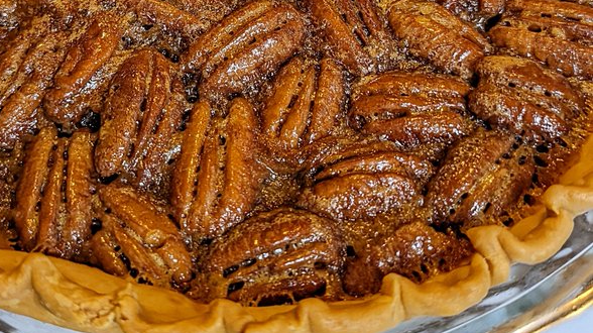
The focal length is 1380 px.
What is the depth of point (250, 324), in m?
0.262
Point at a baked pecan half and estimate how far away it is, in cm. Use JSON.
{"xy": [273, 258], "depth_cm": 28.5}
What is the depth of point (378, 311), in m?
0.263
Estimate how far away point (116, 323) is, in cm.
26.5
